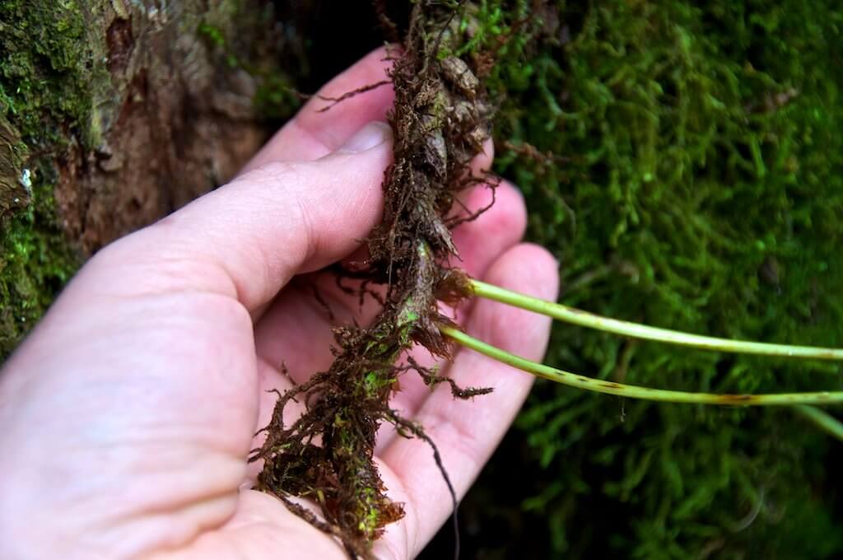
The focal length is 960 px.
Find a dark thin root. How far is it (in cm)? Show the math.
Position in the image: (444, 379)
Edge pixels: (406, 366), (487, 394)
Size in pixels = sqrt((487 - 406)**2 + (394 - 366)**2) = 86 px
Physical size ~ 1.8 cm
Depth = focal length * physical size / size in pixels = 960 * 1.8 / 86 = 20.1 cm
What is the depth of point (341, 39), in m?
0.248
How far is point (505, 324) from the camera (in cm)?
23.3
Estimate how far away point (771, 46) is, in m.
0.243
